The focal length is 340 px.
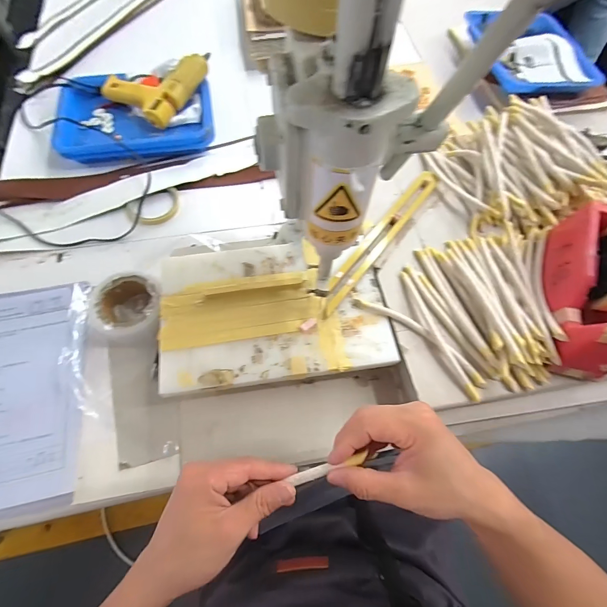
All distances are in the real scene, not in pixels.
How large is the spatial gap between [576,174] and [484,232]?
0.130 meters

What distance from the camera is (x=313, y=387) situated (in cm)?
46.8

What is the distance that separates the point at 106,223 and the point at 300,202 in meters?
0.429

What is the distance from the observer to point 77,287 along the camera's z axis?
1.651 ft

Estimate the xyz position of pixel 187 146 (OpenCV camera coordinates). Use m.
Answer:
(-0.211, -0.282, 0.618)

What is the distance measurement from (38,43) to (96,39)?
118 millimetres

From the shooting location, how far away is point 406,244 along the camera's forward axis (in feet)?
1.656

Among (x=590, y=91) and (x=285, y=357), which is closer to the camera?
(x=285, y=357)

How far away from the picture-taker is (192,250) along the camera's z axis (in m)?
0.557

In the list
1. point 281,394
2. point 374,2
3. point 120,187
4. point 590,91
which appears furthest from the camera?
point 590,91

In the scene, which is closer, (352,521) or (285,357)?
(285,357)

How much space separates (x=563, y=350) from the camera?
40.0 centimetres

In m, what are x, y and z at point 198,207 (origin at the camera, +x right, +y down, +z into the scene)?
(-0.189, -0.171, 0.604)

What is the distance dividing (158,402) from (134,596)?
233 millimetres

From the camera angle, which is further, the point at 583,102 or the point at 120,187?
the point at 583,102

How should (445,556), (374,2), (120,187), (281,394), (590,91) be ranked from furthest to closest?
(590,91), (120,187), (445,556), (281,394), (374,2)

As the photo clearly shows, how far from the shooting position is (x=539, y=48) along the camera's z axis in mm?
738

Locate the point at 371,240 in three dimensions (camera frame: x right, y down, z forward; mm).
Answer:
(99, -91, 503)

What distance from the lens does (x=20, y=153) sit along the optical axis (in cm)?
61.0

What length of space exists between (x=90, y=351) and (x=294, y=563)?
16.11 inches

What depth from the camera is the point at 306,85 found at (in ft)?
0.747

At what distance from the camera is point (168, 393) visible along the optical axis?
0.396 m

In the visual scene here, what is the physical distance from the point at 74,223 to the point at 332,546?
2.189ft
